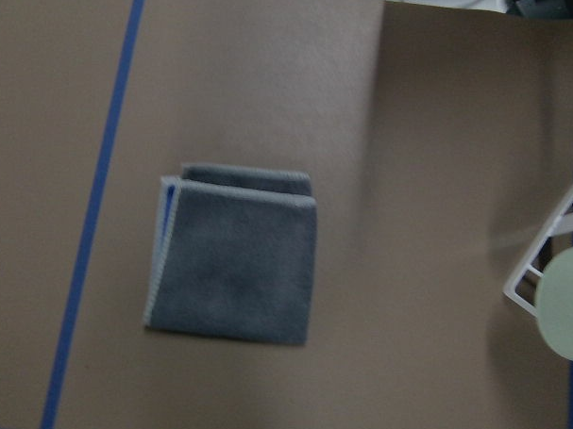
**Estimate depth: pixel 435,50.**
In camera coordinates, pixel 435,50 has a depth of 38.7 cm.

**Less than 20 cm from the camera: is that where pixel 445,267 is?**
No

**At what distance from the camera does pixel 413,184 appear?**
The camera is separated from pixel 413,184 by 36.6 cm.

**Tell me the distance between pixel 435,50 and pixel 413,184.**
Going straight from pixel 435,50 to pixel 413,184 covers 12.5 cm.

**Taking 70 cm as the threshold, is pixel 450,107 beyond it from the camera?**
No

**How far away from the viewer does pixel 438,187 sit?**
Pixel 438,187 has a depth from the camera of 36.6 cm.

